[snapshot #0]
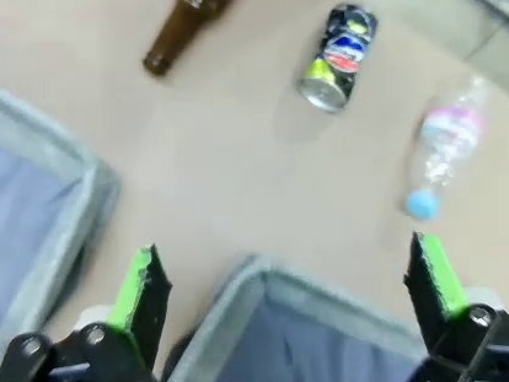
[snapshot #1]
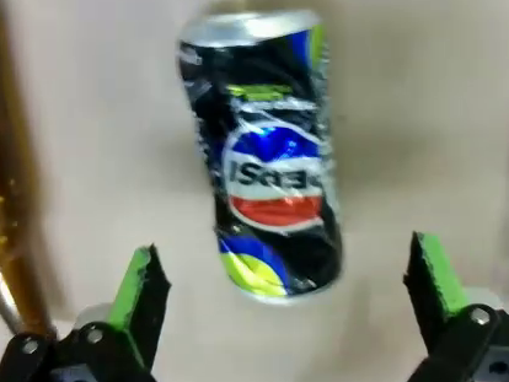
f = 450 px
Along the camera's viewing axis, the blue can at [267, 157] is 157 millimetres out.
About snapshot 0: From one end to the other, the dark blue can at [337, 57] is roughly 112 millimetres.
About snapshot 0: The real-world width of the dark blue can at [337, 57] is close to 44 millimetres.
